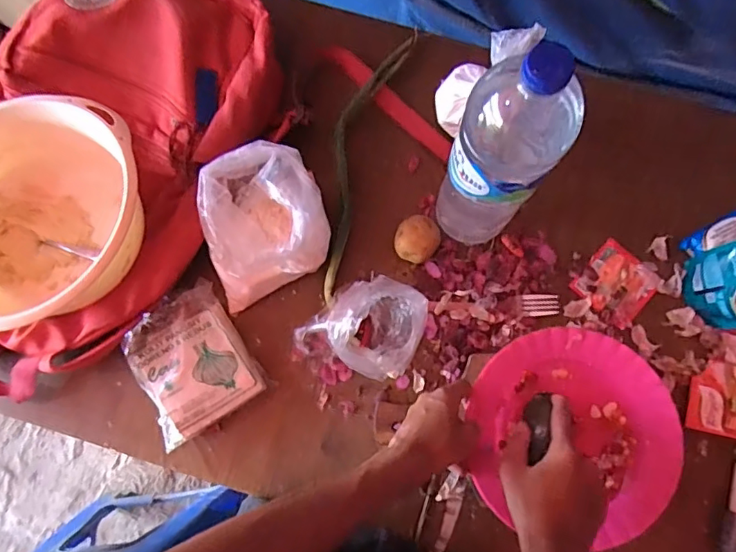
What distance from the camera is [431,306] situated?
0.626 metres

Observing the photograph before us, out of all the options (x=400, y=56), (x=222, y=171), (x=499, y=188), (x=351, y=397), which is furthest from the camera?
(x=400, y=56)

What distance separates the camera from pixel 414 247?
0.606 metres

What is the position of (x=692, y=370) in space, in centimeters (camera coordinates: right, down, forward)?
(37.0, 10.8, 60.5)

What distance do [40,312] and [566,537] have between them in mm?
500

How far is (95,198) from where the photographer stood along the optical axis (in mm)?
629

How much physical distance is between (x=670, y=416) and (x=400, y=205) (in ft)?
1.234

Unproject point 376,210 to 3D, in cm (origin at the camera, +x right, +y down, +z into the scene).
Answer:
(1.1, -8.2, 66.5)

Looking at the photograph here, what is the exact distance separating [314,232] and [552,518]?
348 mm

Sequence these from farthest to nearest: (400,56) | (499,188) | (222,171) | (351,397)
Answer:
(400,56), (351,397), (222,171), (499,188)

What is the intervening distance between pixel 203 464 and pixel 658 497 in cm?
48.5

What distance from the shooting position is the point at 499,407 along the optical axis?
58.0 centimetres

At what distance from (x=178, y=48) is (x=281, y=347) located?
372mm

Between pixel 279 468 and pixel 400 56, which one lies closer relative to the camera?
pixel 279 468

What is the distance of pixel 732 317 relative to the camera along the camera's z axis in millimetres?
575

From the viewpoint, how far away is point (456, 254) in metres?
0.636

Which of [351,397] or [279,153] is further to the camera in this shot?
[351,397]

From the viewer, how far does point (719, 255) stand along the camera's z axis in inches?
23.05

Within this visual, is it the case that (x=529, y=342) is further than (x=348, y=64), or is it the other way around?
(x=348, y=64)

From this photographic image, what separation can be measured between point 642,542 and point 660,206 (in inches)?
15.05

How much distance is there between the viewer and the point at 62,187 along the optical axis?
624 millimetres

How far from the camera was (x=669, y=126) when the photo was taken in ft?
2.117

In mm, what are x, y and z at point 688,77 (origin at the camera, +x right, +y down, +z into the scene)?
(558, -346, 925)
